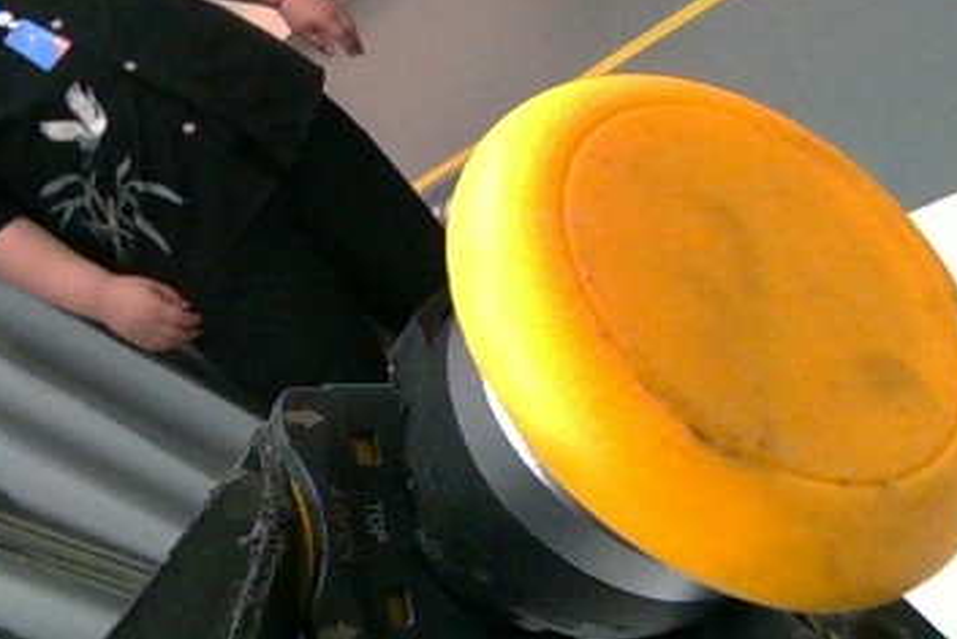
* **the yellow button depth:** 67mm.
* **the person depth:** 1264mm.
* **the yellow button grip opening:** 40mm.
